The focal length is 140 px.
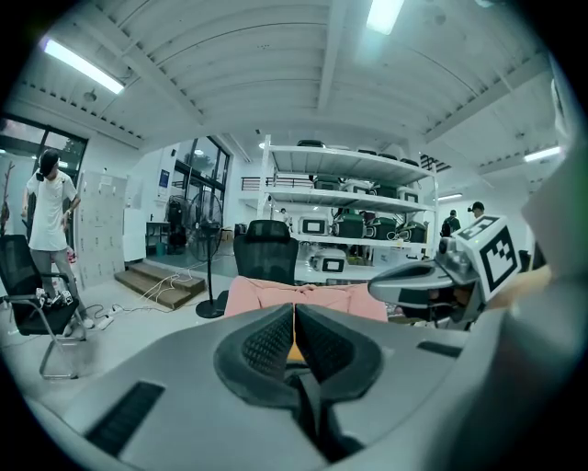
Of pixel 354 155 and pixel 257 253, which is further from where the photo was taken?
pixel 354 155

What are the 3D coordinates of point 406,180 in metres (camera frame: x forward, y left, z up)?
(1.548, -1.571, 0.748)

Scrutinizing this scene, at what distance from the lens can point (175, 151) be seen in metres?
3.00

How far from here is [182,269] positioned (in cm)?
203.5

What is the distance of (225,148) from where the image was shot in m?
5.97

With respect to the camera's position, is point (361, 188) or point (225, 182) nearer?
point (361, 188)

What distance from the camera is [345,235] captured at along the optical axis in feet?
4.57

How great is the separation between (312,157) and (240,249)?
119.0cm

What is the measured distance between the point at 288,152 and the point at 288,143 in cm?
570.3

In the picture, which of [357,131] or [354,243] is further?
[357,131]

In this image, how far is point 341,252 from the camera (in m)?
1.45

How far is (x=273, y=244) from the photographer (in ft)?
3.69

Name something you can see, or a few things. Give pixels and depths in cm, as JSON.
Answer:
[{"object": "pink seat", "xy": [265, 295], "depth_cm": 55.0}]

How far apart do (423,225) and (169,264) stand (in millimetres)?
4101

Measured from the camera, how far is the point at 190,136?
1.90 m

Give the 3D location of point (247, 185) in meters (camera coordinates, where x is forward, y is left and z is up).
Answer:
(7.716, 2.701, 2.899)

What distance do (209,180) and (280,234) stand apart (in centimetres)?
601.2

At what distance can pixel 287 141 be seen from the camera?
18.614 feet
